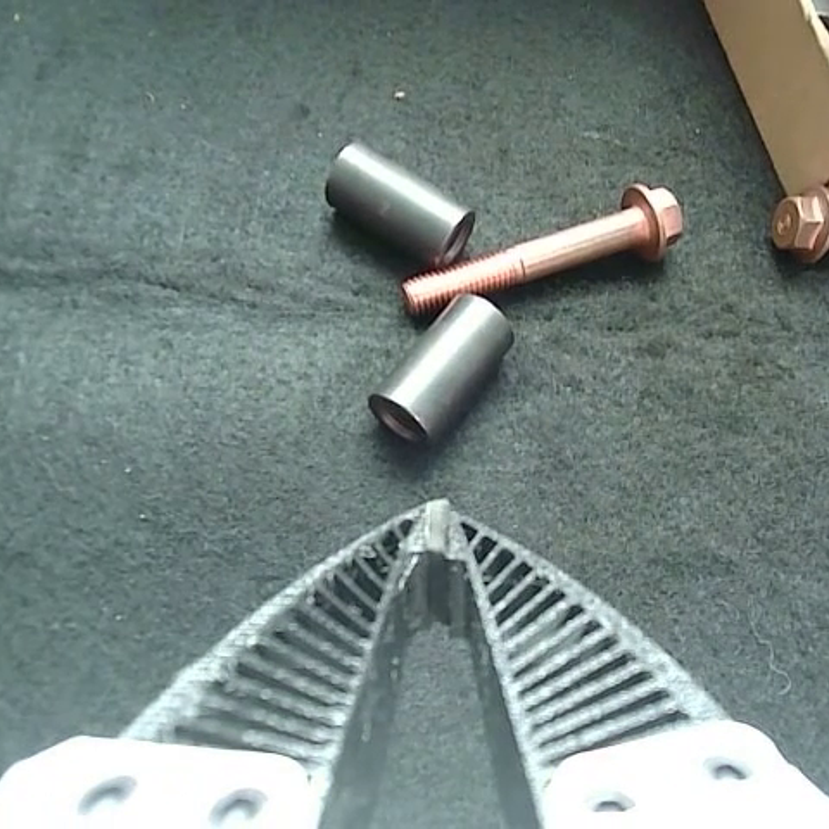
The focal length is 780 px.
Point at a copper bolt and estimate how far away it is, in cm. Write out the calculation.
Location: (646, 228)
Opposite edges: (421, 274), (681, 214)
Span in the image = sqrt((681 - 421)**2 + (274 - 214)**2) = 267 px
True span ~ 7.8 cm
Distance = focal length * true span / span in the image = 780 * 7.8 / 267 = 22.8 cm
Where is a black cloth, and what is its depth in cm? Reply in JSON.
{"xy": [807, 470], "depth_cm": 22.3}
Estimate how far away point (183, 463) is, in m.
0.194
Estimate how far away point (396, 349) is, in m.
0.218
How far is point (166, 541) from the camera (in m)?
0.187
